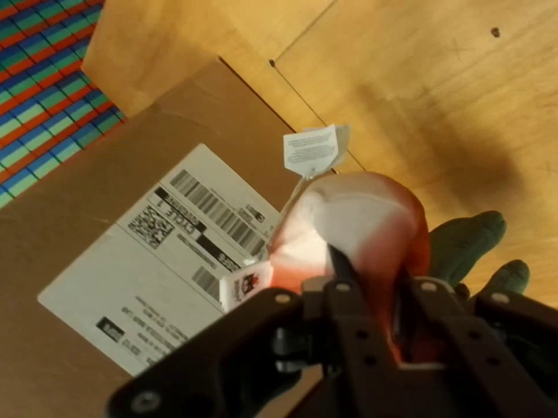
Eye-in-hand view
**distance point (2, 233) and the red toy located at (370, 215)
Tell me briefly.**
Looks like 20.4 centimetres.

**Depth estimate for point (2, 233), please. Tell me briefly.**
About 23.7 centimetres from the camera.

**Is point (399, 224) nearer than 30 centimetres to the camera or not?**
yep

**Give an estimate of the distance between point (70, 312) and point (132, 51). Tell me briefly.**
Somewhere around 28.0 centimetres.

